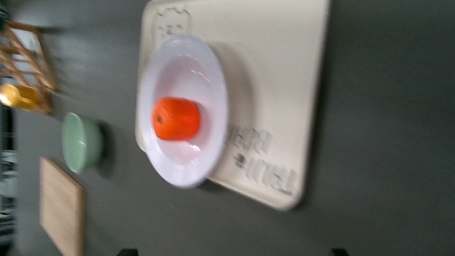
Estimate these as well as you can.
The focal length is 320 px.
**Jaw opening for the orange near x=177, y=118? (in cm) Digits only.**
7.0

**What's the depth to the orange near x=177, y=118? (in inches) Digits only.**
17.9

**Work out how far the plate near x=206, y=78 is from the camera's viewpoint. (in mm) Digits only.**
474

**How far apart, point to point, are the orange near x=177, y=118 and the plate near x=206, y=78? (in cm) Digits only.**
7.3

